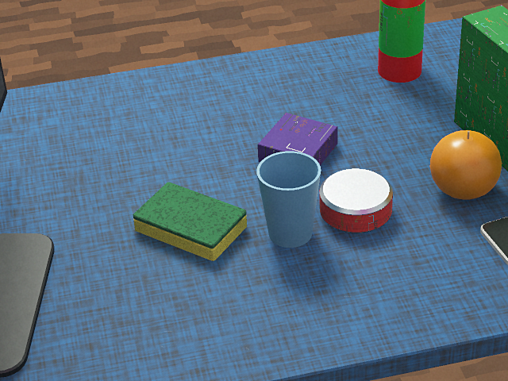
Estimate how far from the lens the can @ [355, 201] is. I need it in feet. Just the number.
=> 4.5
Distance of the point at [359, 154] from camera < 3 ft? Write 1 for yes and 0 for no.
=> 0
The point at [31, 146] is it farther from camera than the cup @ [292, 203]? Write 1 for yes and 0 for no.
=> 1
Relative to the box @ [299, 138], how far back does the point at [148, 17] sit in feet? Just the number.
=> 6.7
Is the sponge @ [190, 221] more than 3 ft from where the picture was taken? Write 1 for yes and 0 for no.
=> 1
How far off is the point at [287, 127] from whoever took this picture in feet? Just the number.
=> 4.9
From where this photo was taken, how far away is the point at [443, 190] in feet? Just the number.
=> 4.6
